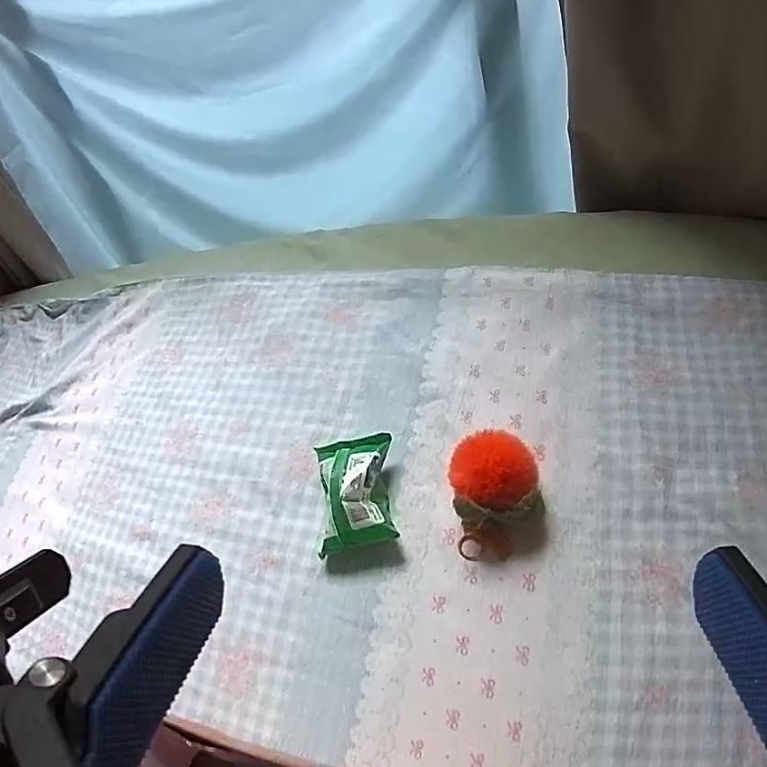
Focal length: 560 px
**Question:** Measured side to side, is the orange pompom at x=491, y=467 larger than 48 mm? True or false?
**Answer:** true

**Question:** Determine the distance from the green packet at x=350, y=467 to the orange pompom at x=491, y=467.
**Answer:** About 134 mm, straight-line.

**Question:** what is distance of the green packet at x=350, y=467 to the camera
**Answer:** Depth: 490 mm.

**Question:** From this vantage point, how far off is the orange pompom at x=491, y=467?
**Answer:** Approximately 434 mm.

